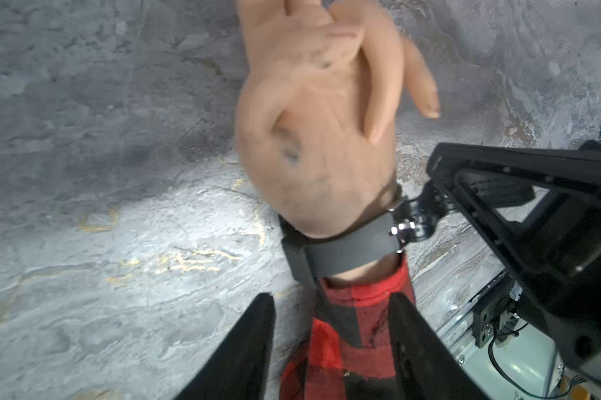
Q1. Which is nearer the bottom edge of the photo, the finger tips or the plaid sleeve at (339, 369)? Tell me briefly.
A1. The plaid sleeve at (339, 369) is nearer the bottom of the photo than the finger tips.

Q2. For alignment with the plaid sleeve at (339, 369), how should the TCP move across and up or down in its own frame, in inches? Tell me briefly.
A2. About 0.2 in to the right and 3.4 in down.

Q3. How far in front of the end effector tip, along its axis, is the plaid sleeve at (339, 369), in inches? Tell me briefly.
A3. Around 0.9 in to go.

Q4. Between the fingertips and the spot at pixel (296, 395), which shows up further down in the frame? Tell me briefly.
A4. In the frame, the spot at pixel (296, 395) appears further down.

